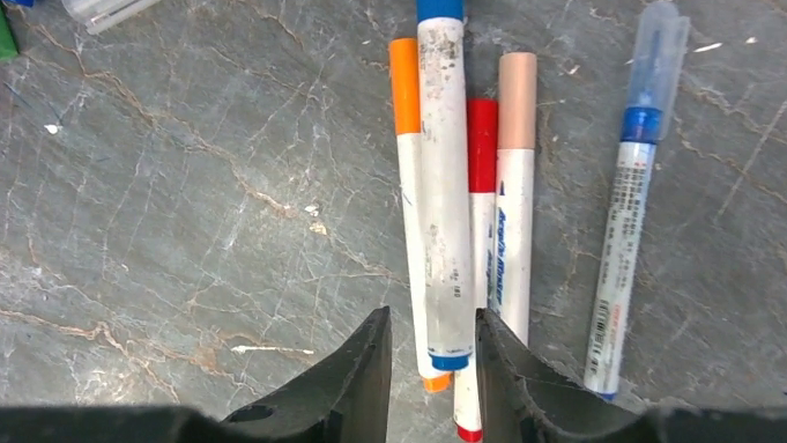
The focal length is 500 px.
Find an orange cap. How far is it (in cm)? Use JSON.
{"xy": [406, 45], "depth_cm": 16.1}
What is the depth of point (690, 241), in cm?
17.3
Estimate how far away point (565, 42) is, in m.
0.166
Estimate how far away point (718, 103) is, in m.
0.164
